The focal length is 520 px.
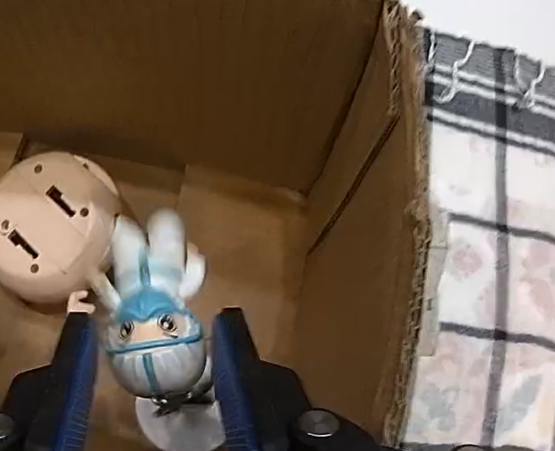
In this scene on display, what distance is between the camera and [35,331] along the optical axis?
0.223 m

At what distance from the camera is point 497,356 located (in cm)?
25.6

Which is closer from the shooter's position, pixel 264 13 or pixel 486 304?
pixel 264 13

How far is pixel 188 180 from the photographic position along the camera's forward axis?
25.1 cm

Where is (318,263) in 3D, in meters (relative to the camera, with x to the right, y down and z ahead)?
(0.017, 0.016, 0.215)

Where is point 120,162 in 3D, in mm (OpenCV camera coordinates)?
(-79, -32, 256)

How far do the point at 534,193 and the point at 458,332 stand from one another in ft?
0.334

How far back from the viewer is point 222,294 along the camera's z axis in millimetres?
241

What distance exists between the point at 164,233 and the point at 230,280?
0.120 meters

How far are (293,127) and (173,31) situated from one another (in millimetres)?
65

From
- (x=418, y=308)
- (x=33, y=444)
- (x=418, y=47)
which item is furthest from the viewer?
(x=418, y=47)

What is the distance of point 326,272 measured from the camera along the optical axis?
196 mm

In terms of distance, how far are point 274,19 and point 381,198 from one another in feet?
0.206

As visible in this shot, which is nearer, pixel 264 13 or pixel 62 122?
pixel 264 13

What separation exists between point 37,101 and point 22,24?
0.057 m

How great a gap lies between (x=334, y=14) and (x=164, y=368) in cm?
10.7

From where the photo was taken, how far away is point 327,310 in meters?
0.180

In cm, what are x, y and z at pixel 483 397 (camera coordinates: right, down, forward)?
(11.1, 8.8, 24.8)

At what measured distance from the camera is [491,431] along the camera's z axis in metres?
0.243

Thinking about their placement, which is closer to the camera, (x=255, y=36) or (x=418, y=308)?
(x=418, y=308)

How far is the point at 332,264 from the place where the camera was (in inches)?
7.38

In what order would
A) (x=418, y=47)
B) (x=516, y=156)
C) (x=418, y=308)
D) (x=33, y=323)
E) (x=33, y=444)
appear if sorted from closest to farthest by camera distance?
(x=33, y=444) < (x=418, y=308) < (x=418, y=47) < (x=33, y=323) < (x=516, y=156)

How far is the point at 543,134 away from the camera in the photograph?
30.9 cm
